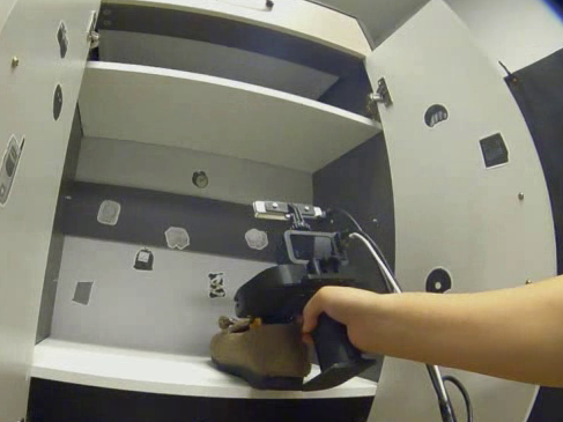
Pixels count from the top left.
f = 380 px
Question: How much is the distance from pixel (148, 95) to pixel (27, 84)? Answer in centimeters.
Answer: about 41.0 cm

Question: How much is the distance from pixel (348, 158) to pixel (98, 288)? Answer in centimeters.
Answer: about 62.9 cm

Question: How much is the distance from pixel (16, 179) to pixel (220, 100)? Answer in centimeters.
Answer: about 47.3 cm

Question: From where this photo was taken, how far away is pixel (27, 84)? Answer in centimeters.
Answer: about 23.4 cm

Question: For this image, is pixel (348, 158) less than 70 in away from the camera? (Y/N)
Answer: Y

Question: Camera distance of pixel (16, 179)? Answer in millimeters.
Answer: about 237 mm

